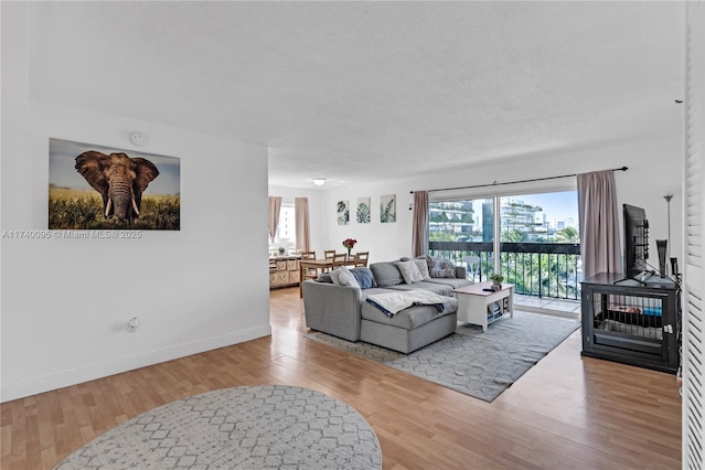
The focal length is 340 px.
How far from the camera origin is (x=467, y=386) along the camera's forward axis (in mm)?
2875

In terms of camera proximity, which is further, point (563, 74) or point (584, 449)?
point (563, 74)

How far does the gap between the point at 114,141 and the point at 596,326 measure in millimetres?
5081

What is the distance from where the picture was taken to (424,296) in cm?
407

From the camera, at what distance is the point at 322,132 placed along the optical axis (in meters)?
3.89

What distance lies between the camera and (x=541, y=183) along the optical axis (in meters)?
5.39

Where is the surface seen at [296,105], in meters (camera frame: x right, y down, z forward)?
(-0.50, -1.15, 3.05)

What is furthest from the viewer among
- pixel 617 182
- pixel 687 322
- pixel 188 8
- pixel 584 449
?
pixel 617 182

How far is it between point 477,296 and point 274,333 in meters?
2.67

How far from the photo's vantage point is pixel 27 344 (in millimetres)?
2838

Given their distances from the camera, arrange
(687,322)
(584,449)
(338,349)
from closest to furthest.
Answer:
(687,322)
(584,449)
(338,349)

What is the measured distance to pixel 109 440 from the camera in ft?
7.13

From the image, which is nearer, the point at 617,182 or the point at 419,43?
the point at 419,43

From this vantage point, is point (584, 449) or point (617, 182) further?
point (617, 182)

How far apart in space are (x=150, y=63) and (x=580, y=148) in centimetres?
515

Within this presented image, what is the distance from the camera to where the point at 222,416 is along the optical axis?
8.00ft

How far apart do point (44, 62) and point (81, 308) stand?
2.03 m

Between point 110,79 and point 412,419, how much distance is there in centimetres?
326

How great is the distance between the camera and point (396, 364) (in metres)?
3.38

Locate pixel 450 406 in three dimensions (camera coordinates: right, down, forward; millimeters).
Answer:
(737, 1286, 2571)

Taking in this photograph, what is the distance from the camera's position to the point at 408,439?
217 cm

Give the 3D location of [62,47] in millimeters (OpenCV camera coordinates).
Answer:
(-1738, -1121, 2060)

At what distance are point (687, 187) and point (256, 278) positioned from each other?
4025 mm
